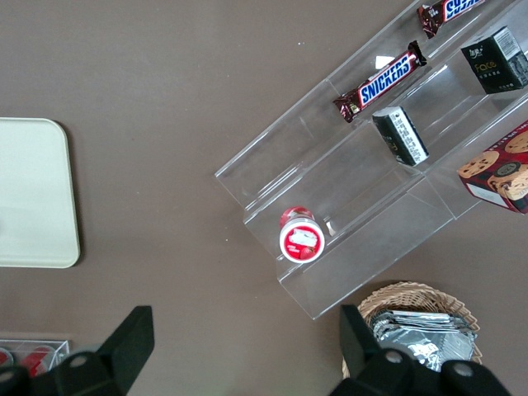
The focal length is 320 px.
### Tell me whether the jaws would still fall short of the red gum at [300, 239] once pushed 4 inches along their axis.
[A] No
[B] Yes
[B] Yes

### Does the end effector need a leftward or rightward shift to align with the red gum at [300, 239]?
[A] right
[B] left
[A] right

